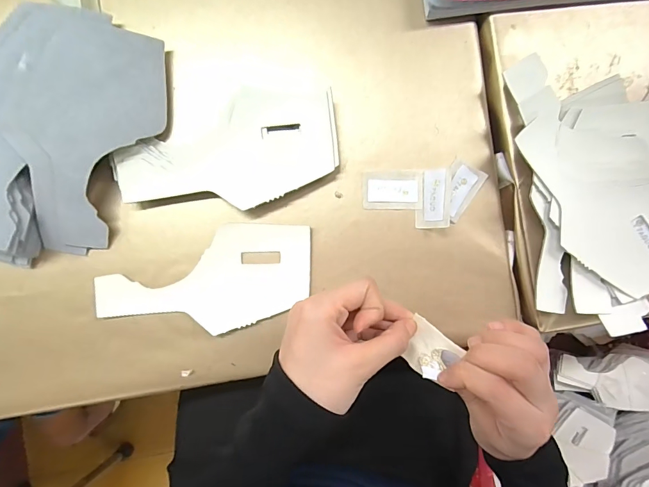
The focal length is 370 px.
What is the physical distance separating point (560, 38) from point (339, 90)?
215 millimetres

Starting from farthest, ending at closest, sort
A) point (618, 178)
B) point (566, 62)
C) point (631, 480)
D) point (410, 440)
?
point (631, 480), point (410, 440), point (566, 62), point (618, 178)

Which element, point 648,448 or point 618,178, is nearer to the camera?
point 618,178

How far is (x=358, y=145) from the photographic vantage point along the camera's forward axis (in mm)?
341

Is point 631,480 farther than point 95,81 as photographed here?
Yes

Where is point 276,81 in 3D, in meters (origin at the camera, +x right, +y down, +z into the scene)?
(-0.041, -0.145, 0.341)

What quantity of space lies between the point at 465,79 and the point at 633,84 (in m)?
0.162

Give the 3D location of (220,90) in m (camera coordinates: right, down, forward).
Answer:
(-0.089, -0.133, 0.338)

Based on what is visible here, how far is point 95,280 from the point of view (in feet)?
1.130

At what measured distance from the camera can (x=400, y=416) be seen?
1.272ft

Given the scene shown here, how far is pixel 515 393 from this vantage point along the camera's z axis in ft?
0.701

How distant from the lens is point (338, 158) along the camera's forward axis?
0.335 metres

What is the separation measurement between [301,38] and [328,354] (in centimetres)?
27.8

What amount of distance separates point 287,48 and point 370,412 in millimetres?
365

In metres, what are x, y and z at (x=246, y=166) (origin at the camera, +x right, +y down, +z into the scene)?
(-0.065, -0.067, 0.333)

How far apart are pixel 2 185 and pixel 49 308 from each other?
0.348 ft

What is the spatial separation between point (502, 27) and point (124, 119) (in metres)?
0.344

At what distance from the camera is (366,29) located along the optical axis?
0.343 m

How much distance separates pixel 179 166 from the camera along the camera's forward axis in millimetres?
340

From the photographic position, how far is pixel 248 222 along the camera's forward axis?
13.60 inches

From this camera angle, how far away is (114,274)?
1.140 feet

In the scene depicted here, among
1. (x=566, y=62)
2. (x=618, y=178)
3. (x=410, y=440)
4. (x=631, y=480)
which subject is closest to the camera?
(x=618, y=178)
